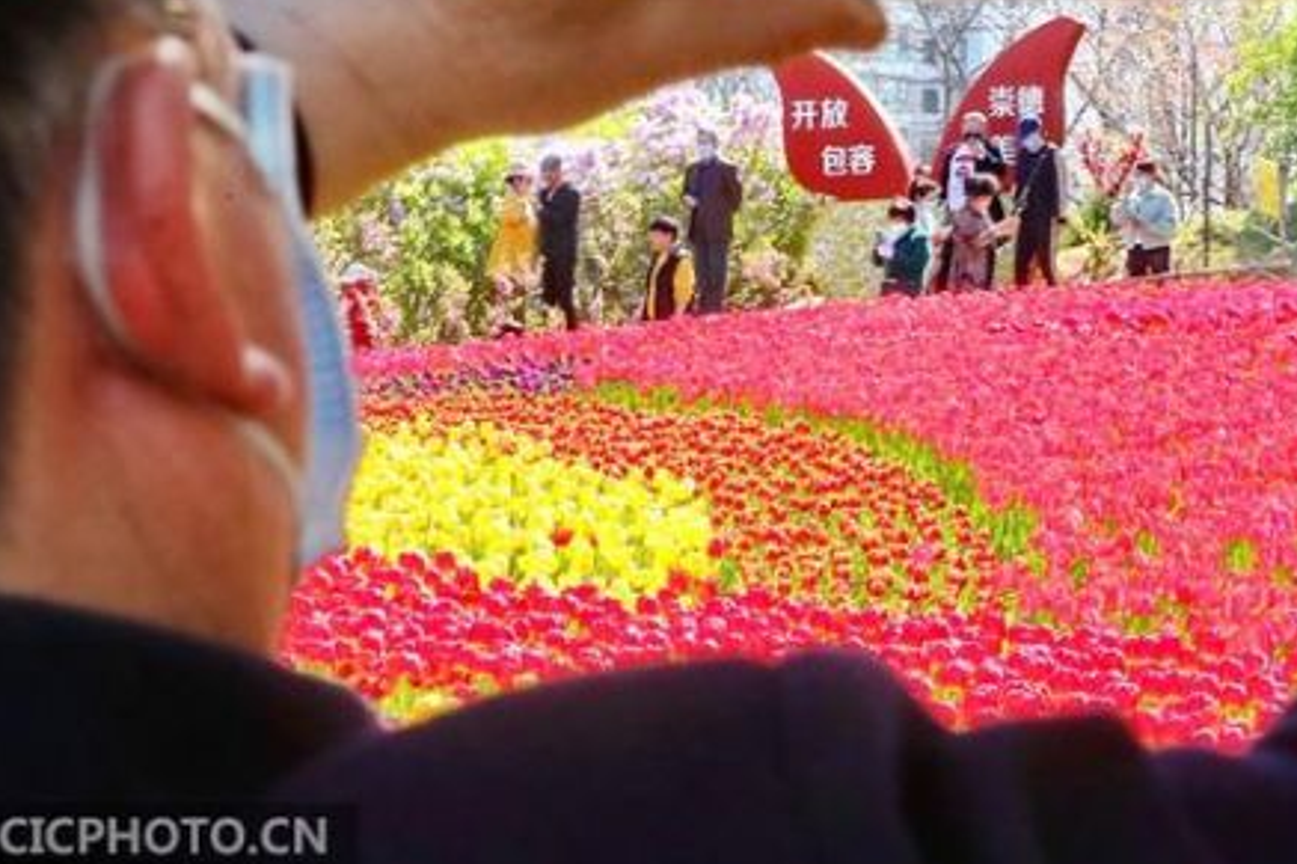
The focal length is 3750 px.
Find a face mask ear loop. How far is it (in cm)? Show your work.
Position in the image: (96, 253)
Opposite edges: (90, 87), (298, 515)
Size in the image = sqrt((298 - 90)^2 + (515 - 87)^2) = 476 px
Physical size ≈ 10.7 cm
Depth = focal length * physical size / size in the image = 3750 * 10.7 / 476 = 84.3 cm
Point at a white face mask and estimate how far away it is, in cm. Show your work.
Position in the image: (307, 283)
Opposite edges: (123, 57), (342, 544)
Size in the image = sqrt((342 - 123)^2 + (544 - 57)^2) = 534 px
Physical size ≈ 13.2 cm
Depth = focal length * physical size / size in the image = 3750 * 13.2 / 534 = 92.7 cm
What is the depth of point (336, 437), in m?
0.940
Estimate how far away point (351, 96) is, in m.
1.023
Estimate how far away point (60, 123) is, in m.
0.848
